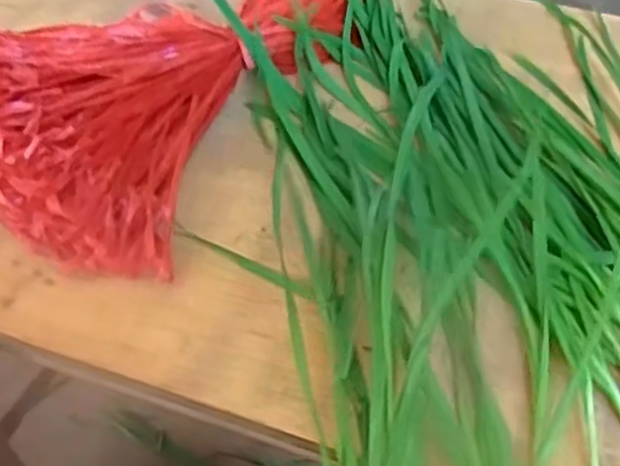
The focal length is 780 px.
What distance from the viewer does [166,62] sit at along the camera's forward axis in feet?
1.673

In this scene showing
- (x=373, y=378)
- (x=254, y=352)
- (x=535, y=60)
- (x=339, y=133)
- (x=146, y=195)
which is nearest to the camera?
(x=373, y=378)

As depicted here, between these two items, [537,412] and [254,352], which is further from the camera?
[254,352]

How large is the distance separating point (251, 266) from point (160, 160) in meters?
0.088

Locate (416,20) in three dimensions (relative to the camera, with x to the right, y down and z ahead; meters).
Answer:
(0.086, -0.172, 0.628)

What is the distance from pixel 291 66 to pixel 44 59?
0.173m

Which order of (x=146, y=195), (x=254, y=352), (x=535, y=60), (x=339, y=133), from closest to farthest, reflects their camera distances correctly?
(x=254, y=352), (x=146, y=195), (x=339, y=133), (x=535, y=60)

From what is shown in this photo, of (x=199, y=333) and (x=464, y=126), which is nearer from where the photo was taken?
(x=199, y=333)

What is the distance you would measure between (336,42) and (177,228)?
0.203 metres

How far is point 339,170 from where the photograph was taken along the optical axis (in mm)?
509

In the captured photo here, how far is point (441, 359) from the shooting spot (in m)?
0.409

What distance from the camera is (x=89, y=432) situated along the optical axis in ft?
3.454

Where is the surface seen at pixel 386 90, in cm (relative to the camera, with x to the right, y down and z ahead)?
(5.6, -10.4, 56.9)

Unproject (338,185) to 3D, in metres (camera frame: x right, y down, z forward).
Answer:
(0.019, -0.030, 0.500)

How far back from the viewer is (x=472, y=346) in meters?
0.415

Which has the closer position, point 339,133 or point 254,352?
point 254,352

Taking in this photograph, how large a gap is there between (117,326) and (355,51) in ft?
0.920

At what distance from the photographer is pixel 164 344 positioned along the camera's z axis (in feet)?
1.405

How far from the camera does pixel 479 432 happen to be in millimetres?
381

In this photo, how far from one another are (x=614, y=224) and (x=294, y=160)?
20.1 cm

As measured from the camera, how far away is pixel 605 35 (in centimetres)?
61.8

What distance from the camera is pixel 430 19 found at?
623mm

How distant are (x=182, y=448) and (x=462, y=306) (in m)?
0.709
